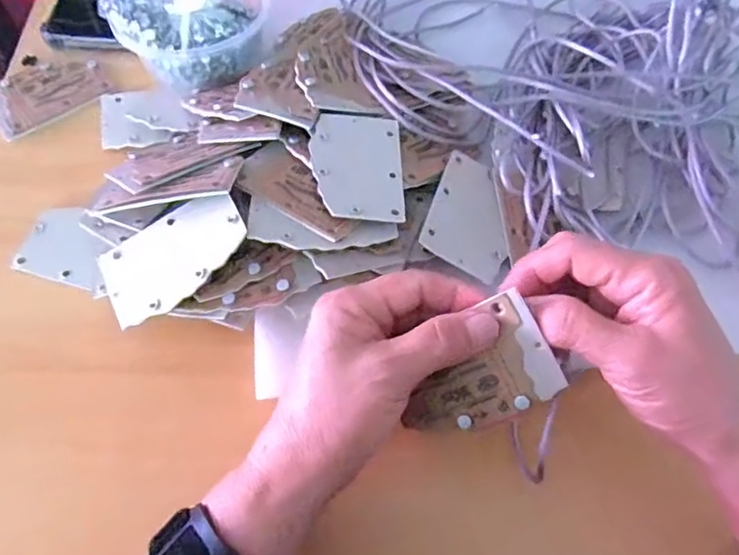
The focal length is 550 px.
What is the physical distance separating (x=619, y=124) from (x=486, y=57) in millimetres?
110

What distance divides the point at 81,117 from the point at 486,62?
298 millimetres

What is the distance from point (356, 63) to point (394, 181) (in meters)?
0.12

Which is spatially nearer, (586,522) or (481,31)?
(586,522)

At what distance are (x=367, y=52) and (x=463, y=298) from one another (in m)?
0.23

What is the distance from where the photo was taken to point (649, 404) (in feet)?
0.77

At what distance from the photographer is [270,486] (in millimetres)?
230

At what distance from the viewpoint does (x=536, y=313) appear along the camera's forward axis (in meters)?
0.25

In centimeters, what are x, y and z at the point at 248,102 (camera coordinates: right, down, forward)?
(-7.7, -11.1, 35.2)

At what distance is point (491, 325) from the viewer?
0.25m

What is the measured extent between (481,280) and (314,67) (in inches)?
7.37

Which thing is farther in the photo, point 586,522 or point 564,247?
point 586,522

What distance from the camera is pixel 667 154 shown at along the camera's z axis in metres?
0.38

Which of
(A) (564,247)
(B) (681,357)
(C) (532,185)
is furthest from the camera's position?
(C) (532,185)

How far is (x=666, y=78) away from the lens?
388mm

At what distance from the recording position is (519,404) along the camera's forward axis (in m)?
0.26

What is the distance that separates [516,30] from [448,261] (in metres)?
0.23

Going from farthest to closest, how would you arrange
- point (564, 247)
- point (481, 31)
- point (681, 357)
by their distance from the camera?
point (481, 31)
point (564, 247)
point (681, 357)

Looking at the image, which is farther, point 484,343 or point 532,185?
point 532,185

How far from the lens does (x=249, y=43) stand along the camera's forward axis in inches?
15.76

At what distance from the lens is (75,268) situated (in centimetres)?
34.1

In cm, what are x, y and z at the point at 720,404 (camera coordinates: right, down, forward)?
(14.3, 5.2, 22.6)

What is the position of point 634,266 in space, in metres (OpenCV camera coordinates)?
(0.115, -0.005, 0.241)
